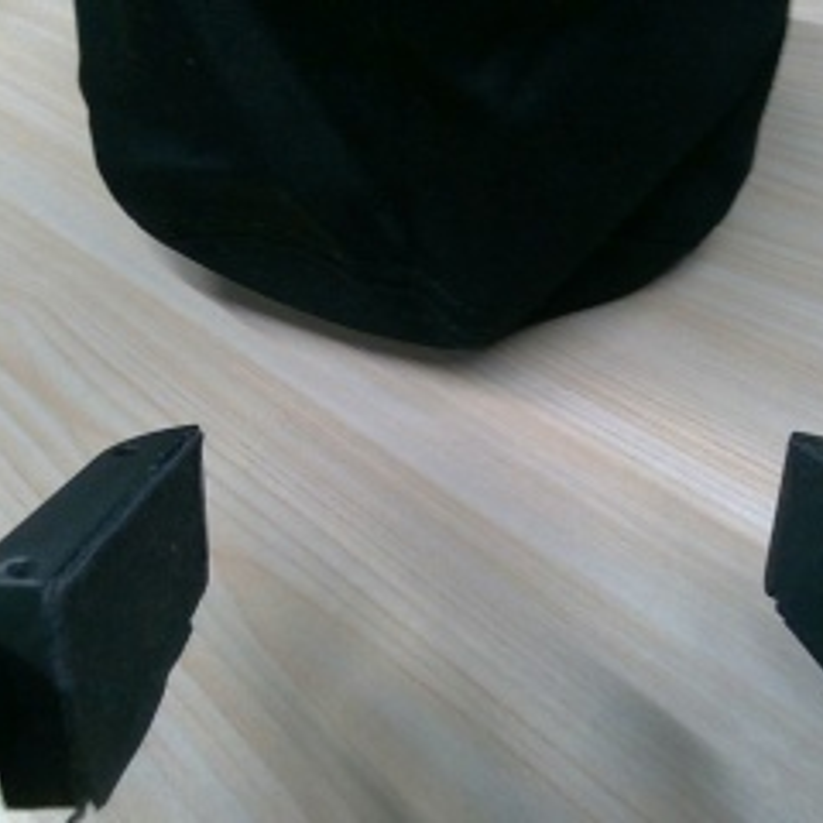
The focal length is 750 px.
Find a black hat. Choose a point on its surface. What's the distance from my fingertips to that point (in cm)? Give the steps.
Where the fingertips would meet: at (472, 455), depth: about 11.2 cm
Black hat: at (444, 166), depth: about 13.5 cm
Forward = object depth - fingertip depth = 13.5 - 11.2 = 2.3 cm
Right of the fingertips: about -0.3 cm
Down from the fingertips: about -5.1 cm
Total distance = sqrt(forward^2 + right^2 + down^2) = sqrt(2.3^2 + (-0.3)^2 + (-5.1)^2) = 5.6 cm
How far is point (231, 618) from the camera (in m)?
0.13
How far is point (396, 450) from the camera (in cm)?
15.6
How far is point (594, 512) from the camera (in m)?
0.14
